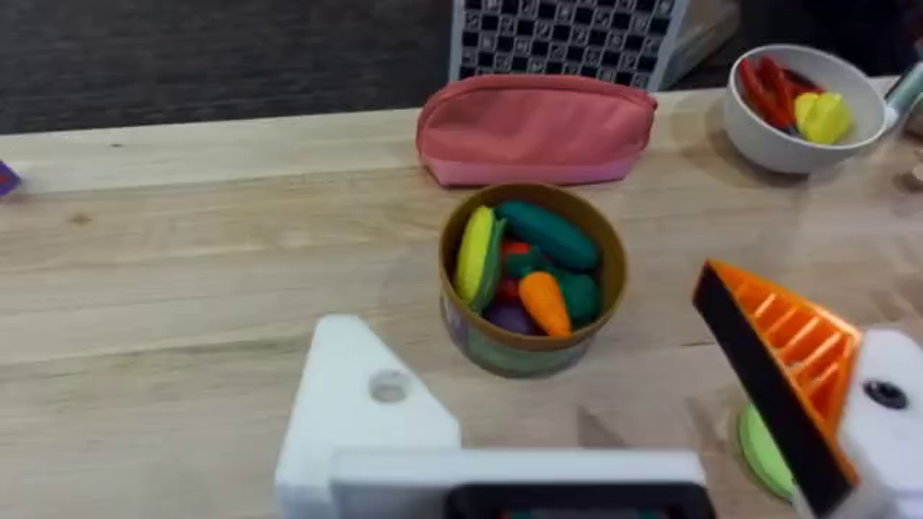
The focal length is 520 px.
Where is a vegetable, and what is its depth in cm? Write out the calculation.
Position in the image: (540, 293)
Endpoints: (529, 314), (561, 297)
Span in the image = √((561 − 529)² + (314 − 297)²) = 36 px
Real span ≈ 2.7 cm
Depth = focal length × real span ÷ span in the image = 520 × 2.7 ÷ 36 = 39.0 cm
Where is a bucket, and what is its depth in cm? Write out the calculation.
Position in the image: (514, 355)
Endpoints: (532, 183), (532, 376)
Span in the image = 376 − 183 = 193 px
Real span ≈ 16.2 cm
Depth = focal length × real span ÷ span in the image = 520 × 16.2 ÷ 193 = 43.6 cm
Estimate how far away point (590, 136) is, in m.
0.518
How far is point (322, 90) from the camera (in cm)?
209.3
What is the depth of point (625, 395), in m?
0.435
